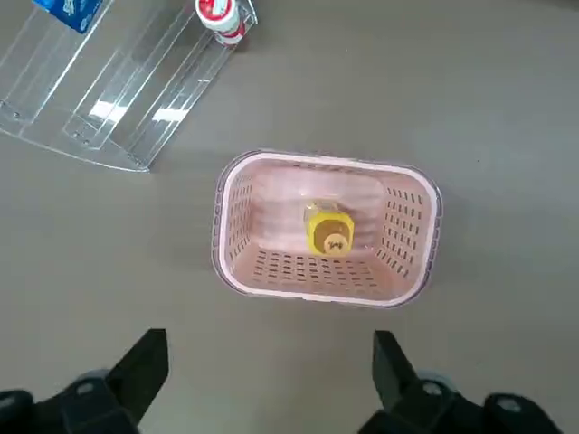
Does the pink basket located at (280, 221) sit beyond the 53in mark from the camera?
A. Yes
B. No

B. No

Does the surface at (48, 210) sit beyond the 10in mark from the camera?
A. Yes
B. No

A. Yes

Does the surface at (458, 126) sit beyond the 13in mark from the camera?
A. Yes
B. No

A. Yes

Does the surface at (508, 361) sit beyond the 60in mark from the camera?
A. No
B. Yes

A. No

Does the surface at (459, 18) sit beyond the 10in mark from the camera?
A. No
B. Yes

B. Yes

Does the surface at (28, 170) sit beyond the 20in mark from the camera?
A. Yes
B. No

A. Yes

